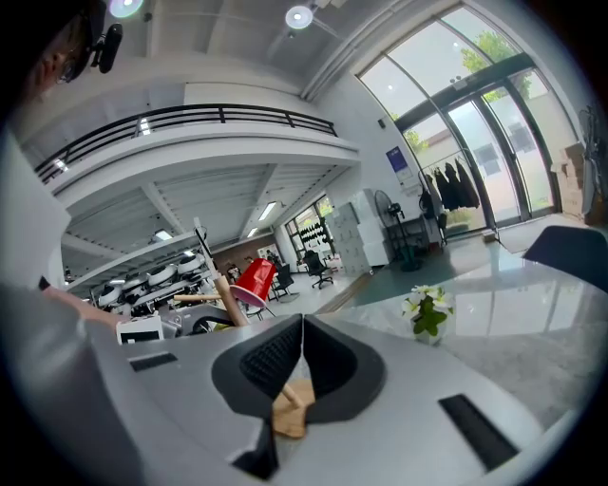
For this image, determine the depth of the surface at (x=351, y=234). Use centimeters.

335 centimeters.

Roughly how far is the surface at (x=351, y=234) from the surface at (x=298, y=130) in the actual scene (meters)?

2.46 meters.

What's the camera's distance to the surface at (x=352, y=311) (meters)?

0.56 meters.

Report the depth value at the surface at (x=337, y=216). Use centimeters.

351 centimeters.

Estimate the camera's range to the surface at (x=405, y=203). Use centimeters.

254 centimeters.

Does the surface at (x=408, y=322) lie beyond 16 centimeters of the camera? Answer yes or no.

Yes.

